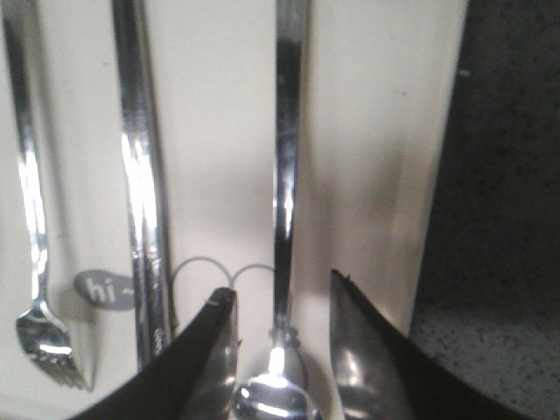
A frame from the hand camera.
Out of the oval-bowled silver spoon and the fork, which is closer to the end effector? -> The oval-bowled silver spoon
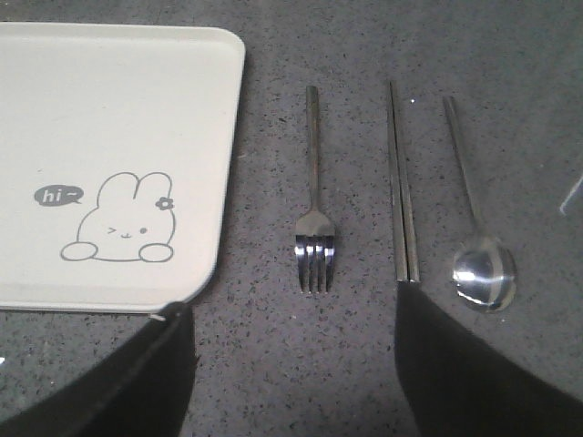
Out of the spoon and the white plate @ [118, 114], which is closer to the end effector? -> The spoon
